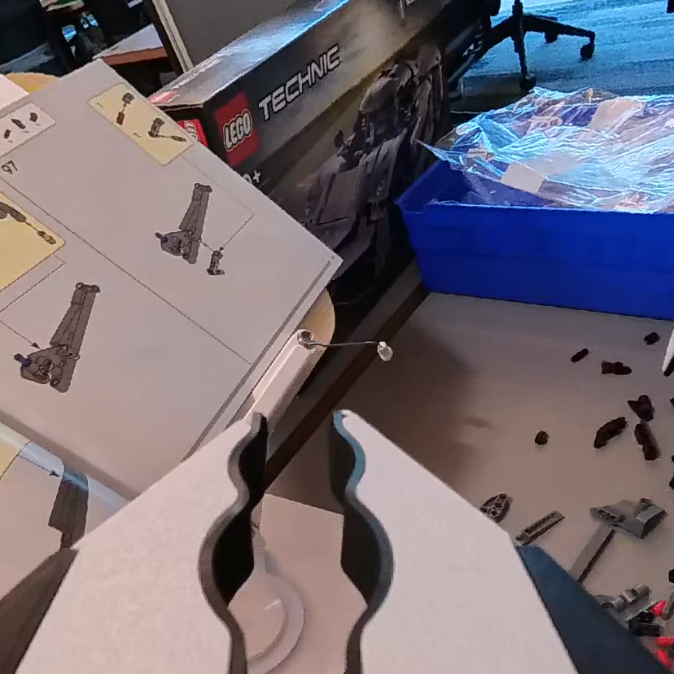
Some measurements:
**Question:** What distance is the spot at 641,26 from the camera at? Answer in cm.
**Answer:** 359.8 centimeters or so.

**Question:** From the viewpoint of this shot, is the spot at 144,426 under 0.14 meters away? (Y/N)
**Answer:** N

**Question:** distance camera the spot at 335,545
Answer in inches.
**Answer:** 18.2 inches or so.

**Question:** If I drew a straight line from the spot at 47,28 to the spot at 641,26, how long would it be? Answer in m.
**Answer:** ~3.089 meters

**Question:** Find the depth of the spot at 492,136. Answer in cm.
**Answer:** 71.0 centimeters or so.

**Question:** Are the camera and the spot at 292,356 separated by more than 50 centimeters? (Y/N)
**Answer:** N

